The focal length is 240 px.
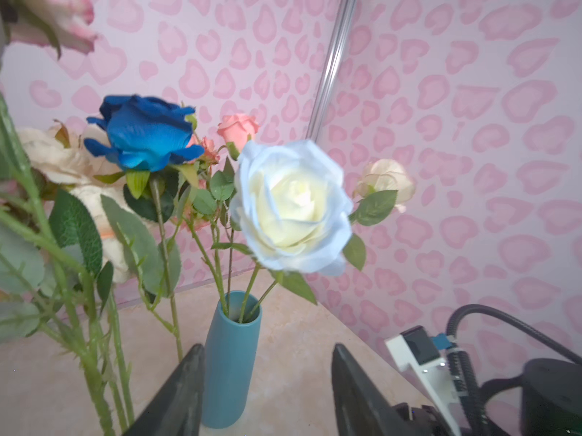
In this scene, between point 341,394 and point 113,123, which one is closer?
point 341,394

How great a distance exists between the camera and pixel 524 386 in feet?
0.742

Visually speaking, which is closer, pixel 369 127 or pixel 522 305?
pixel 522 305

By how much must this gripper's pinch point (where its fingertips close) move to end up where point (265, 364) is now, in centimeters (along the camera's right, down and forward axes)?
(-4.9, 25.7, 45.1)

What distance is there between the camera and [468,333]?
60.7cm

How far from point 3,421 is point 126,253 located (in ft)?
1.480

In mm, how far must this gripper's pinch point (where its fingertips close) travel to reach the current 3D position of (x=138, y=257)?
105

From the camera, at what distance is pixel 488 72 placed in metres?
0.553

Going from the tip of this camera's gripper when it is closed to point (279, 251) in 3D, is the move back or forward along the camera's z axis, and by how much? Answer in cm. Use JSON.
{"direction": "forward", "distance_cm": 3.6}

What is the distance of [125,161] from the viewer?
134 mm

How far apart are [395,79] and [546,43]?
10.25 inches

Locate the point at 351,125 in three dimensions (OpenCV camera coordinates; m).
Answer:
(0.175, -0.259, 0.755)

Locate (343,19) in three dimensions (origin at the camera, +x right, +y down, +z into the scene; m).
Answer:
(0.145, -0.527, 0.711)

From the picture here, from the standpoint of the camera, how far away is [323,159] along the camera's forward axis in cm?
16.2

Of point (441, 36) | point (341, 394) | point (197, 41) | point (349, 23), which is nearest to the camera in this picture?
point (341, 394)

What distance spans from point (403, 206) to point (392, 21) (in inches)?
21.31

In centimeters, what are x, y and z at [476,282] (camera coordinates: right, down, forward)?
(40.9, 13.5, 59.1)

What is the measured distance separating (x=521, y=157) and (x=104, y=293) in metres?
0.703

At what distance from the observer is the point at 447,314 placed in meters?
0.632

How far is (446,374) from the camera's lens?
0.271 meters

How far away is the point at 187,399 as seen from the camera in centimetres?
7.0

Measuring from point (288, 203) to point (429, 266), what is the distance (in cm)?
62.8

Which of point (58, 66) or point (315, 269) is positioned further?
point (58, 66)

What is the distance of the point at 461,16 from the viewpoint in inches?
22.55

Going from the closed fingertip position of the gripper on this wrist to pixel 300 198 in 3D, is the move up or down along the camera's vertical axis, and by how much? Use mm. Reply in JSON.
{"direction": "up", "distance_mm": 61}

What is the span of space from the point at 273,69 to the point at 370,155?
346 millimetres

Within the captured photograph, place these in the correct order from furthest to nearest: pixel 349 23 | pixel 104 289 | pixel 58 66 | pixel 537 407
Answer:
pixel 349 23, pixel 58 66, pixel 537 407, pixel 104 289
